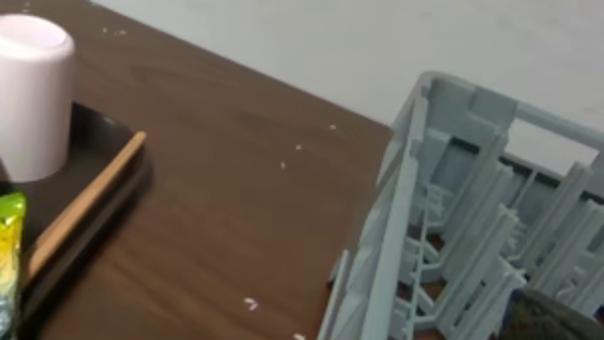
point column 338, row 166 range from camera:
54.5 cm
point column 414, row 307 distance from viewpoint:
39.7 cm
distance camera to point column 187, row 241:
39.7 cm
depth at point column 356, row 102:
64.0 cm
